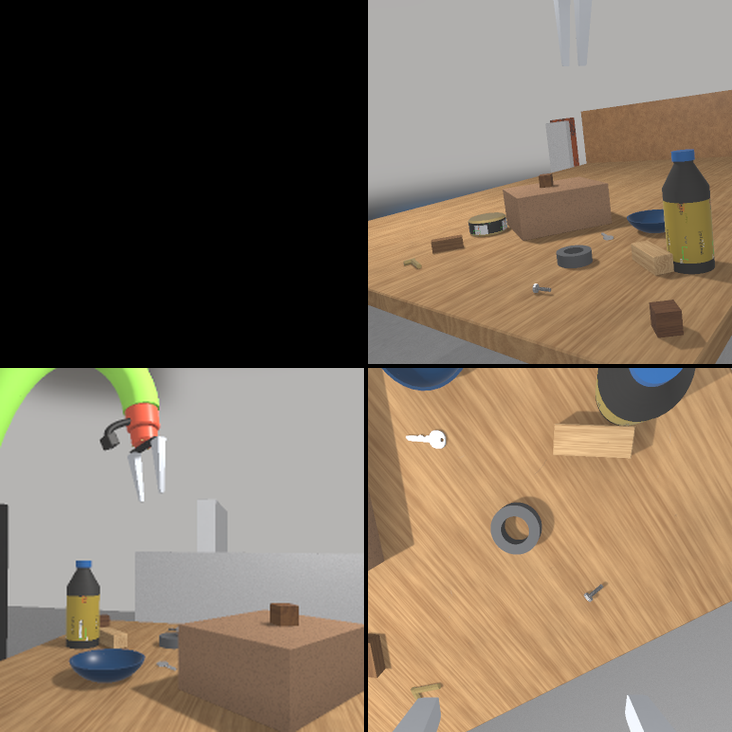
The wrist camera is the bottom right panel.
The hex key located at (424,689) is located 442 mm from the end effector's fingertips.
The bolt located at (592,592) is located 300 mm from the end effector's fingertips.
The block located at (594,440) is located 280 mm from the end effector's fingertips.
